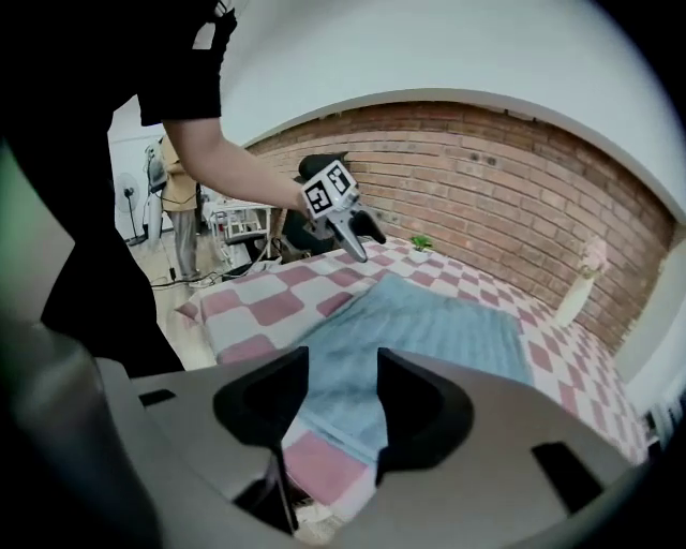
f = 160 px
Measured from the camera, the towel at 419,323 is 24.4 centimetres away.
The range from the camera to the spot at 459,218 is 59.2 centimetres.
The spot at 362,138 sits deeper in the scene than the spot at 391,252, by 16.9 centimetres.
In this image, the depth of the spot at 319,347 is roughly 18.8 centimetres.
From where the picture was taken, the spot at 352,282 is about 36.8 centimetres away.
